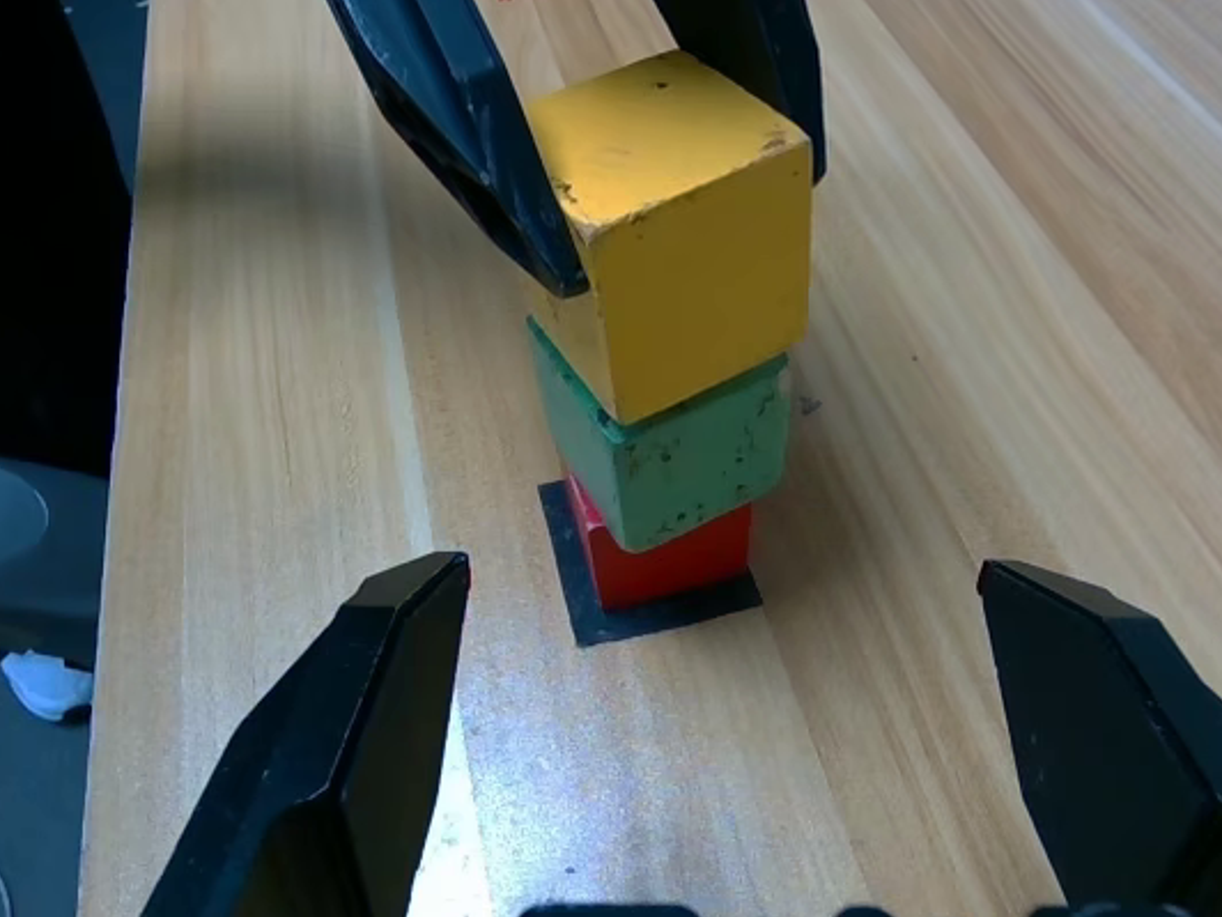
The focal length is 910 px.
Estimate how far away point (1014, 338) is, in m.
0.285
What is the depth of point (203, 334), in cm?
30.8
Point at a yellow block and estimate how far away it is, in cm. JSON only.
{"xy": [678, 175], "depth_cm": 14.5}
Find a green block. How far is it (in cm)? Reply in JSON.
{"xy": [664, 474], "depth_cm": 18.2}
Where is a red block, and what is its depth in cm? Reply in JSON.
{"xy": [710, 555], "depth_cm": 23.2}
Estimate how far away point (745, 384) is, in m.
0.175
